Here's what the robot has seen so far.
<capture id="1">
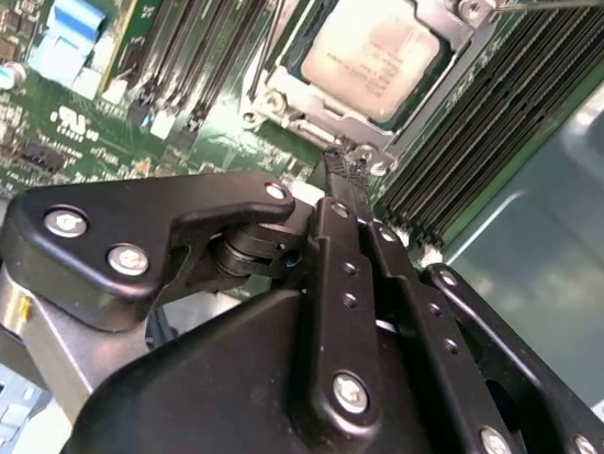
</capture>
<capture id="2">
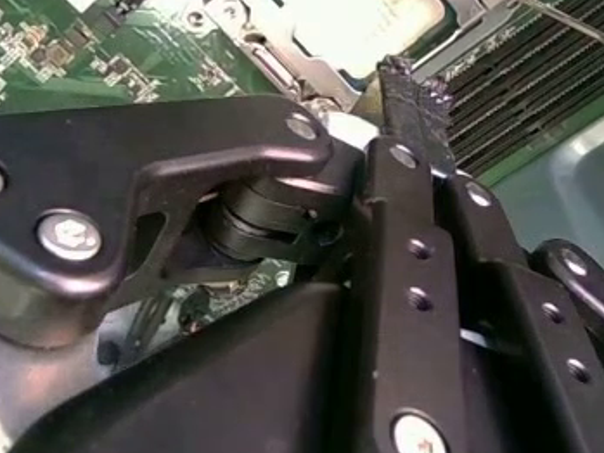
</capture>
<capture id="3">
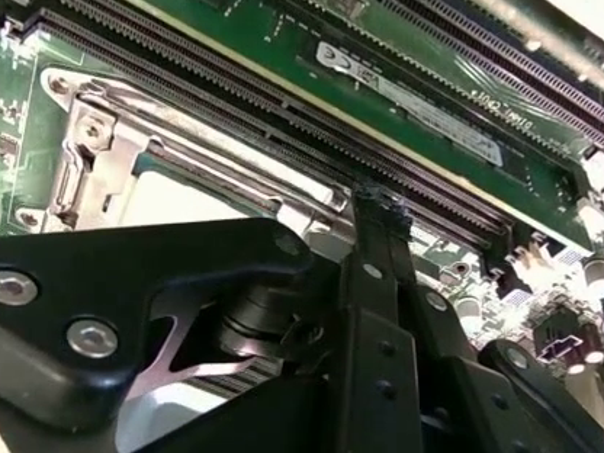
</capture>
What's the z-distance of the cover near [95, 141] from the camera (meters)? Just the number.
0.158

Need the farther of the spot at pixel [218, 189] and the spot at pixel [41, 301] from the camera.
spot at pixel [218, 189]

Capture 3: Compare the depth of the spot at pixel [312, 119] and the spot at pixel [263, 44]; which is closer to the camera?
spot at pixel [263, 44]

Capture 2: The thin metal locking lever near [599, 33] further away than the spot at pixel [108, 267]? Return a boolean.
true

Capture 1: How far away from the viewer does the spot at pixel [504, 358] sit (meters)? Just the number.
0.101

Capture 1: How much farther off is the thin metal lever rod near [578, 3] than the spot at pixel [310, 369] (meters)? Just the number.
0.096

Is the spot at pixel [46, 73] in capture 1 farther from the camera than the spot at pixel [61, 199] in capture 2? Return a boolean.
true

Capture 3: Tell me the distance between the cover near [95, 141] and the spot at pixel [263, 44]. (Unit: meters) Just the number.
0.067

